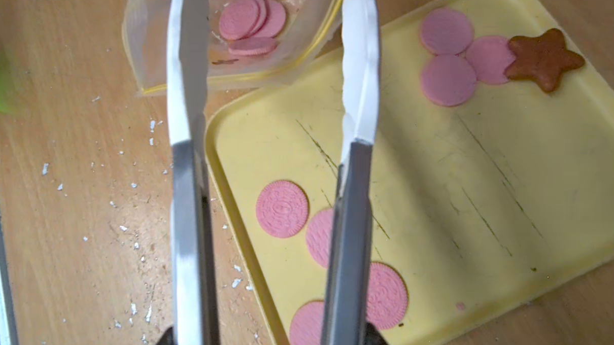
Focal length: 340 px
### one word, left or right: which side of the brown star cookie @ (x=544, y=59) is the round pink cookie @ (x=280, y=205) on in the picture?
left

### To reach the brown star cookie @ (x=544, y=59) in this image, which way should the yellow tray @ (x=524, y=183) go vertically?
up

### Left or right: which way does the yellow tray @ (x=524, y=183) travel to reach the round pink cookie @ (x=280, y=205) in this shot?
left

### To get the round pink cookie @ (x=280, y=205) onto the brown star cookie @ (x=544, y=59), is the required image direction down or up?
up

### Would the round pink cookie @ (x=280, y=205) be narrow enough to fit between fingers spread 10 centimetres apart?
Yes.

